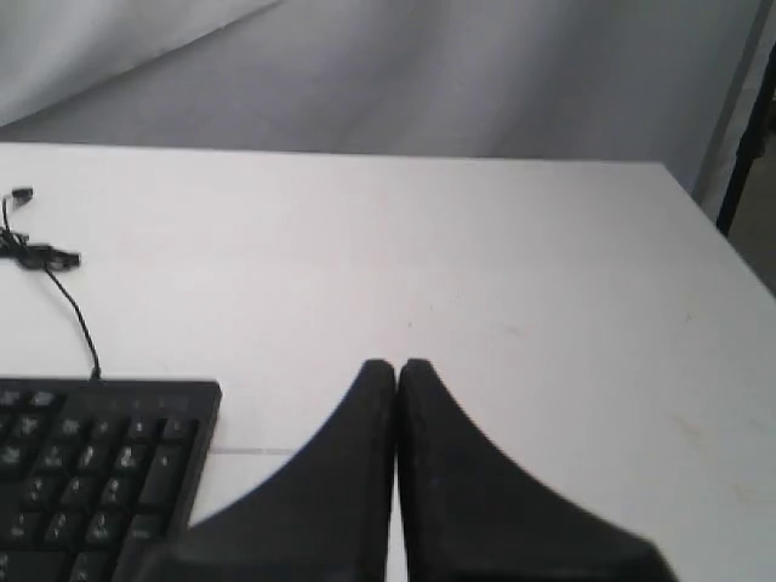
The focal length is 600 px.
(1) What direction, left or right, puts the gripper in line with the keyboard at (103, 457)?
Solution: left
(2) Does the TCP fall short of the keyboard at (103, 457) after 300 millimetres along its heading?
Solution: no
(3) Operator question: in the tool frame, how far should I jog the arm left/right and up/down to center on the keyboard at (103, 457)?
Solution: left 147 millimetres, down 129 millimetres
